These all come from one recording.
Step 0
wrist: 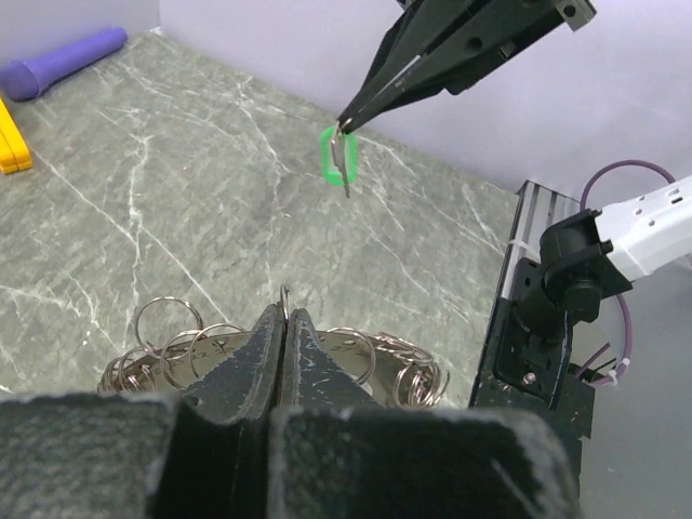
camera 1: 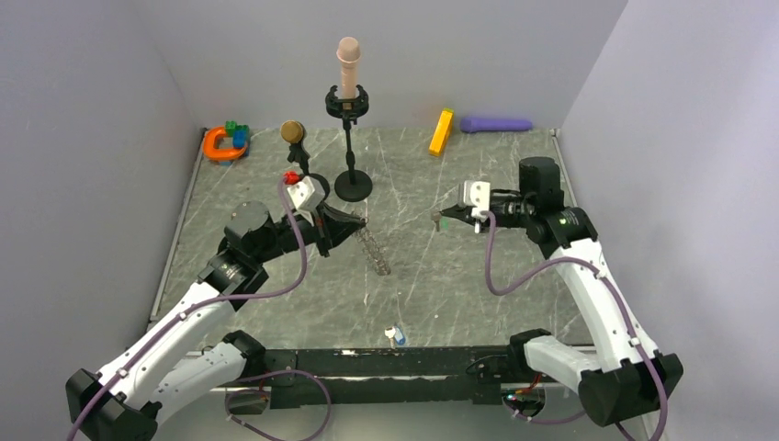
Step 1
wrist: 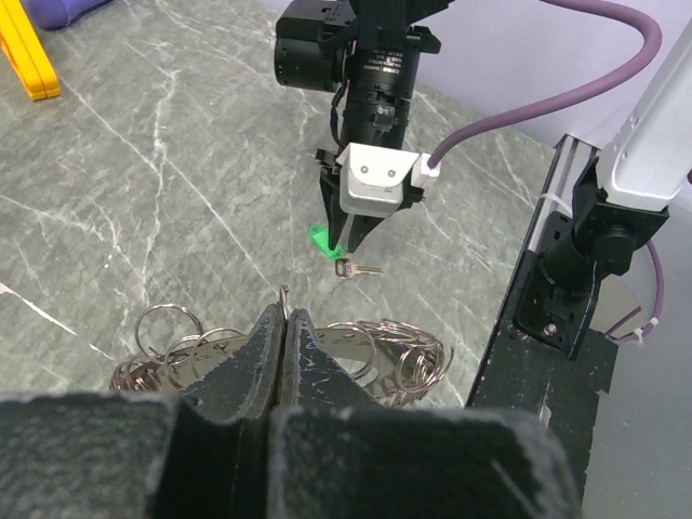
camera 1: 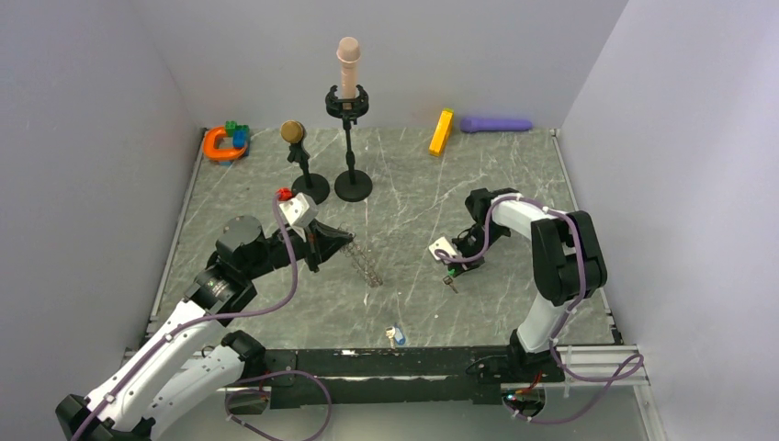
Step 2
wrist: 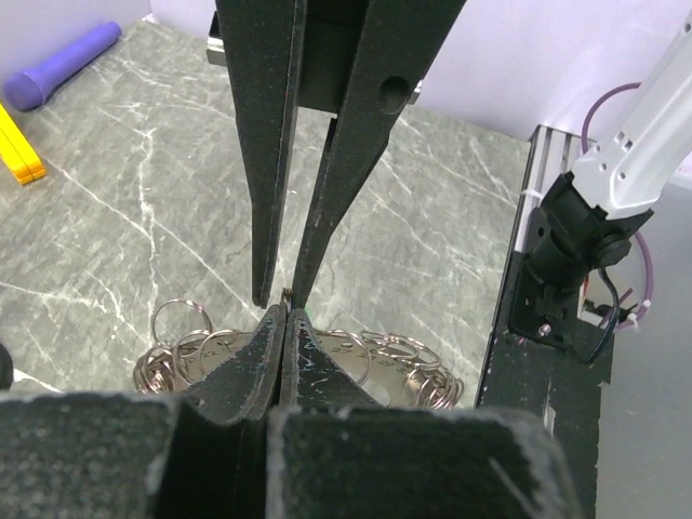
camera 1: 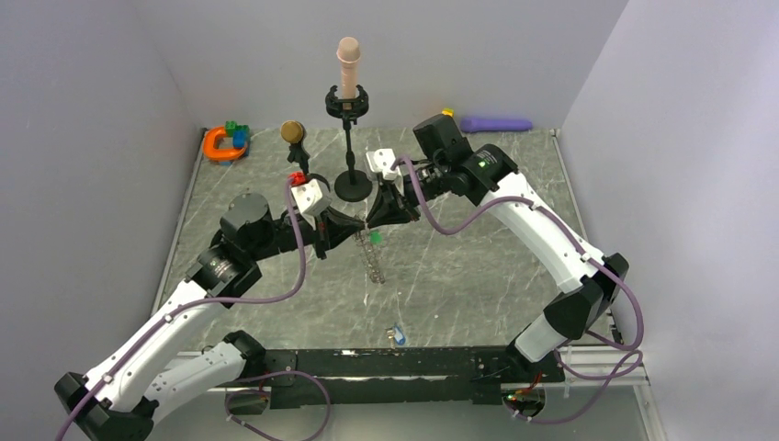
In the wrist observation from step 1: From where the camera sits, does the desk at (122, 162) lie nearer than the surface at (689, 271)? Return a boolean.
True
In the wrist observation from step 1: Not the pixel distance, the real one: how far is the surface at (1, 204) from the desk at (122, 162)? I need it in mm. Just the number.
129
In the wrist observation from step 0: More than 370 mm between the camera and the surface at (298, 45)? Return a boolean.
True
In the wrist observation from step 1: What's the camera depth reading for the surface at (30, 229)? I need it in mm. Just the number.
435
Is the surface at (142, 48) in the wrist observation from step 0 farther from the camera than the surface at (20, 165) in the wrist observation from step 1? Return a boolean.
True
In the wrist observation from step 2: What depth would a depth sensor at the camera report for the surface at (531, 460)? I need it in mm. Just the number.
32
